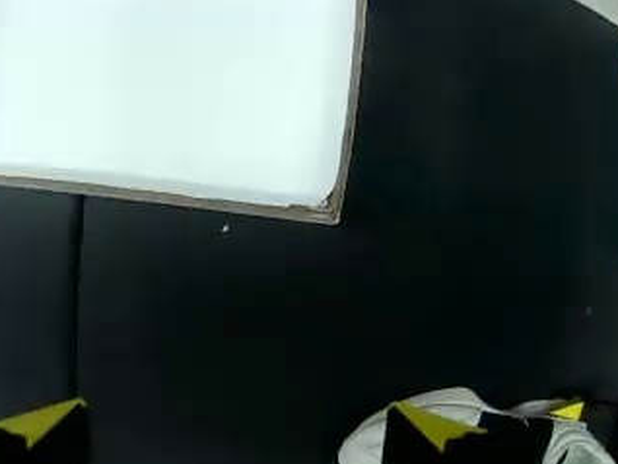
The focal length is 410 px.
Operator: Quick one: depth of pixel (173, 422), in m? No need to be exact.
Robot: roughly 0.32 m
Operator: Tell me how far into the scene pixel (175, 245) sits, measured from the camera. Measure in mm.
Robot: roughly 311 mm
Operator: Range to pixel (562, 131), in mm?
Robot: roughly 359 mm
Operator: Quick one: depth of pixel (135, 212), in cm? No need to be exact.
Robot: roughly 31 cm
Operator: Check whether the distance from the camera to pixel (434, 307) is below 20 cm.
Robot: no
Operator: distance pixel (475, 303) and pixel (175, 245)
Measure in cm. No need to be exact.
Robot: roughly 27 cm
